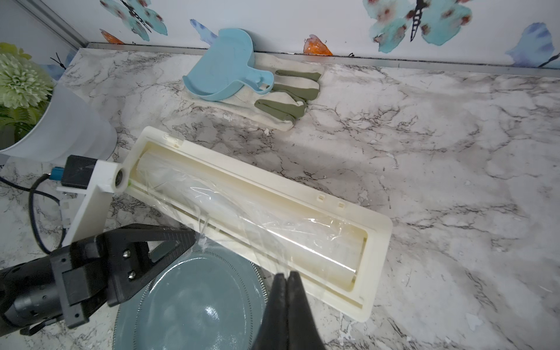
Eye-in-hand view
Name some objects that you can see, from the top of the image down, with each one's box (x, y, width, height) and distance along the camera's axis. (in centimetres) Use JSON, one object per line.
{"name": "blue dustpan", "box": [183, 28, 91, 73], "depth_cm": 38.3}
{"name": "green and white glove", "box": [187, 53, 137, 78], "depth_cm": 33.9}
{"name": "white flower pot", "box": [0, 84, 117, 82], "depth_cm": 30.4}
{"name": "cream plastic wrap dispenser", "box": [123, 127, 269, 195], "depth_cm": 18.8}

